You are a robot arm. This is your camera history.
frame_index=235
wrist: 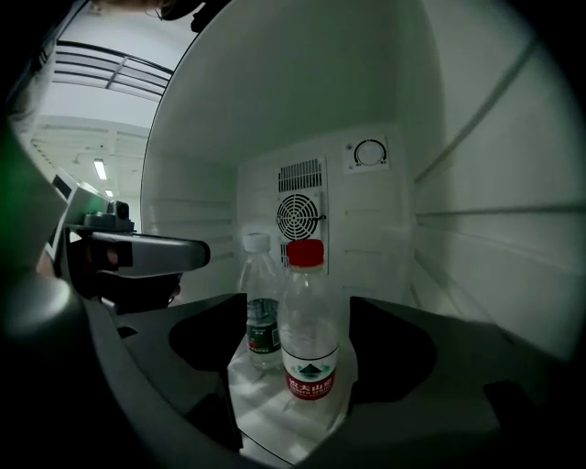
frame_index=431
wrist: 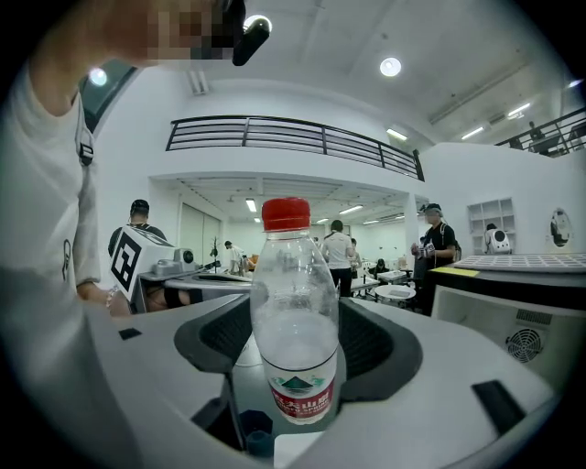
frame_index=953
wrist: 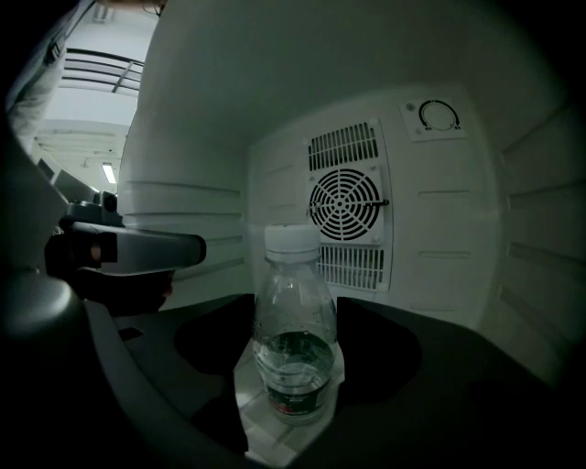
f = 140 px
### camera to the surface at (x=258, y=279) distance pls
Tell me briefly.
It's about 24.4 cm away.

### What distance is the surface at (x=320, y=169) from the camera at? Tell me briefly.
16.3 cm or so.

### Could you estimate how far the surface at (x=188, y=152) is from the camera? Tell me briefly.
Estimated at 15.6 cm.

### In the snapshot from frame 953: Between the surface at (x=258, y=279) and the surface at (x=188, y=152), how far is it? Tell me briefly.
Roughly 23.9 cm in a straight line.

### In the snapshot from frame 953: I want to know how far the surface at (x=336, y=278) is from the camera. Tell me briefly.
Looks like 15.9 cm.

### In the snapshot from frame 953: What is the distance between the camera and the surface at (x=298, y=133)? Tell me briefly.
17.8 cm, roughly.

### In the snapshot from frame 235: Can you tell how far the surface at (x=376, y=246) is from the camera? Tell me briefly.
Its depth is about 17.2 cm.

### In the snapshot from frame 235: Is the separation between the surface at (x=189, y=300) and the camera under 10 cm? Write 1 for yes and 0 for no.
0

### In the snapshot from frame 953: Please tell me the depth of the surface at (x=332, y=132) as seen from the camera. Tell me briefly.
Around 15.0 cm.

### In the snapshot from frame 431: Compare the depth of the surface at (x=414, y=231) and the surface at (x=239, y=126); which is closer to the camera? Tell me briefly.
It's the surface at (x=239, y=126).

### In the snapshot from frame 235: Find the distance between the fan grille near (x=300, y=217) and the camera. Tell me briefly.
Estimated at 21.9 cm.

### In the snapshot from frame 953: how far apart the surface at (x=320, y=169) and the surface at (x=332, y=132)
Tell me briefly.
5.1 cm

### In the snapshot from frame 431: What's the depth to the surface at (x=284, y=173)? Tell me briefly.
Maybe 209.8 cm.

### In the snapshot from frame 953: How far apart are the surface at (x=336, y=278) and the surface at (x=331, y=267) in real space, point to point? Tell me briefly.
Straight line: 1.6 cm.

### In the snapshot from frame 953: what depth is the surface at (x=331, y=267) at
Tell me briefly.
16.1 cm from the camera.

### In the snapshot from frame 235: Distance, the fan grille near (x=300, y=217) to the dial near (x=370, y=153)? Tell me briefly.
Roughly 14.1 cm in a straight line.

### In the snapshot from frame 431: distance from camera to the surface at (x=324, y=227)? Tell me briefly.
About 697.9 cm from the camera.

